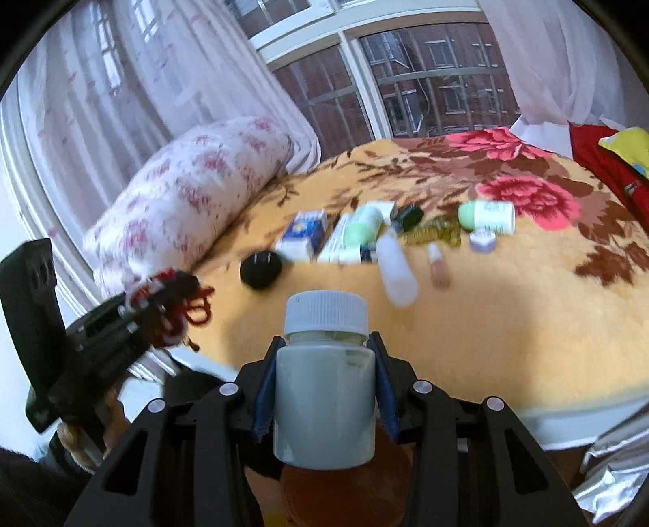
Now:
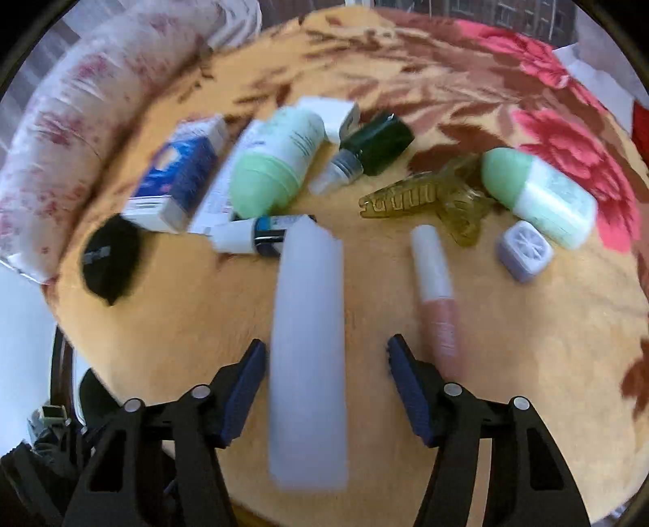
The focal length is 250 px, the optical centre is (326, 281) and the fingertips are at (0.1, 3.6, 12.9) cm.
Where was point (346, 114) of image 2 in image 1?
[391, 208]
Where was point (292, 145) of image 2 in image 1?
[370, 221]
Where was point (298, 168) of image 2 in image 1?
[374, 230]
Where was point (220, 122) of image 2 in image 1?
[324, 214]
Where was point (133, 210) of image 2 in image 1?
[282, 246]
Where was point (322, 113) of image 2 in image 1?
[380, 208]
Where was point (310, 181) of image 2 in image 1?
[379, 236]
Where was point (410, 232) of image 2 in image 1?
[426, 247]
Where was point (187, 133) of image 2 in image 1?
[308, 217]
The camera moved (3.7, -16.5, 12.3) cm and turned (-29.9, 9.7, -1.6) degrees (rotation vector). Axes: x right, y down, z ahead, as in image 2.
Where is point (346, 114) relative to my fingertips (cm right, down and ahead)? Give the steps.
Match in image 1: (391, 208)
Lens distortion: too large to triangulate
Depth by eye: about 16.1 cm
Right of the camera: about 1.5 cm
Down from the camera: about -12.8 cm
Offset = (right, down, depth) - fingertips = (1.5, -12.8, 16.1) - (0.1, 3.6, 12.9) = (1.4, -16.4, 3.2) cm
Would the fingertips close on that exact spot? no
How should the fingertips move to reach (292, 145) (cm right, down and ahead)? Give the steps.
Match in image 1: (370, 221)
Lens distortion: too large to triangulate
Depth by eye: about 14.3 cm
Right of the camera: about -2.2 cm
Down from the camera: about -8.8 cm
Offset = (right, down, depth) - fingertips = (-2.2, -8.8, 14.3) - (0.1, 3.6, 12.9) = (-2.3, -12.4, 1.4) cm
Would the fingertips close on that exact spot? no
